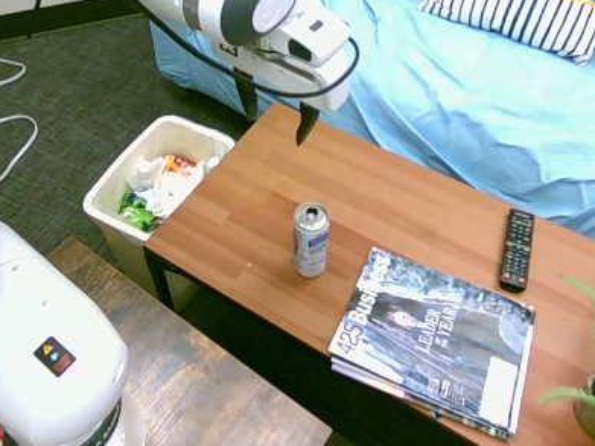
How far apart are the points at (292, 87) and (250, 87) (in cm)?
9.1
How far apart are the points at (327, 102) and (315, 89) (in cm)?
2.2
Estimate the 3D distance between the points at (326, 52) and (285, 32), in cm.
5.1
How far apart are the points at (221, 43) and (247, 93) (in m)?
0.084
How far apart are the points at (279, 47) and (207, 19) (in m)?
0.134
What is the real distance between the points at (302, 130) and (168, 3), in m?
0.282
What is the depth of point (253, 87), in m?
0.836
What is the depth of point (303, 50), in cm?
68.1
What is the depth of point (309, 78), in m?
0.726
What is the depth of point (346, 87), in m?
0.731
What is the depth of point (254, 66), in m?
0.780
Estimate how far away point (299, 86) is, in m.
0.747
